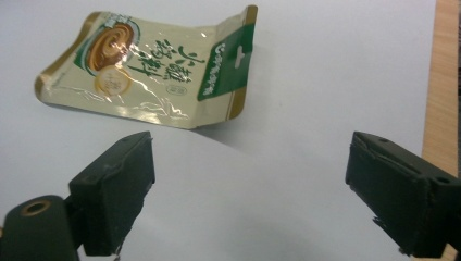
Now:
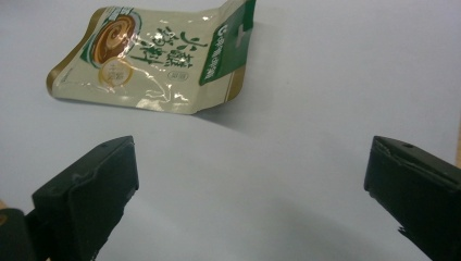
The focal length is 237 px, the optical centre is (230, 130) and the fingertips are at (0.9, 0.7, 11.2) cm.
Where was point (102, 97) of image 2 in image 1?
[98, 106]
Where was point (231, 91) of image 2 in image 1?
[232, 111]
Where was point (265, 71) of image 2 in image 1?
[260, 91]
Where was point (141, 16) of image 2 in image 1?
[139, 26]
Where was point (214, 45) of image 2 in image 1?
[211, 62]
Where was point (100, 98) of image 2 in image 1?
[96, 107]
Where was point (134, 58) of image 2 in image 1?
[132, 68]
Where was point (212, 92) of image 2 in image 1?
[212, 110]
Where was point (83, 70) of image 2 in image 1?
[77, 76]
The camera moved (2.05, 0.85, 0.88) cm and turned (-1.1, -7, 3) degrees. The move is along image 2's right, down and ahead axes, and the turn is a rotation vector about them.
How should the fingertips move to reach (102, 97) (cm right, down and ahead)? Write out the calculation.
In image 1: (98, 106)
Lens distortion: small
With the camera's turn undone = (98, 106) rotated by (1.1, 7, -3) degrees = (132, 109)
Shift in x = 132 − 102 = 30 px
Pixels from centre = 132 − 230 = -98 px
Depth = (focal length × move right − pixels from centre × move ahead) ÷ shift = (237 × 2.05 − (-98) × 0.88) ÷ 30 = (485.85 − (-86.24)) ÷ 30 = 572.09 ÷ 30 = 19.1 cm
Right of the camera = (x − centre x) × depth ÷ focal length = (102 − 230) × 19.1 ÷ 237 = -10.3 cm
Down from the camera = (y − centre y) × depth ÷ focal length = (97 − 130) × 19.1 ÷ 237 = -2.7 cm
Offset = (right, down, depth) − fingertips = (-10.3, -2.7, 19.1) − (0.9, 0.7, 11.2) = (-11.2, -3.4, 7.9) cm
Would closing now pinch that exact spot? no
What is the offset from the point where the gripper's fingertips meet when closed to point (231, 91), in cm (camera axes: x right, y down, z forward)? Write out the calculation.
In image 1: (232, 111)
Lens distortion: small
With the camera's turn undone = (232, 111) rotated by (1.1, 7, -3) degrees = (260, 105)
Shift in x = 260 − 231 = 29 px
Pixels from centre = 260 − 230 = 30 px
Depth = (focal length × move right − pixels from centre × move ahead) ÷ shift = (237 × 2.05 − 30 × 0.88) ÷ 29 = (485.85 − 26.4) ÷ 29 = 459.45 ÷ 29 = 15.8 cm
Right of the camera = (x − centre x) × depth ÷ focal length = (231 − 230) × 15.8 ÷ 237 = 0.1 cm
Down from the camera = (y − centre y) × depth ÷ focal length = (91 − 130) × 15.8 ÷ 237 = -2.6 cm
Offset = (right, down, depth) − fingertips = (0.1, -2.6, 15.8) − (0.9, 0.7, 11.2) = (-0.8, -3.3, 4.6) cm
Would closing now pinch that exact spot? no
